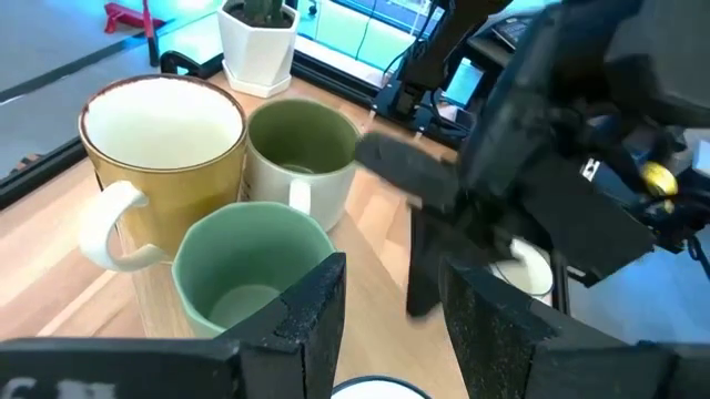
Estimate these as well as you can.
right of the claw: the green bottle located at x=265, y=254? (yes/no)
I can't spot any green bottle.
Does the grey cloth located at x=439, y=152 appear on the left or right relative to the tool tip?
The camera can't see the grey cloth from here.
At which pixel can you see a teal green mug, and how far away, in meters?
x=254, y=266, 0.265 meters
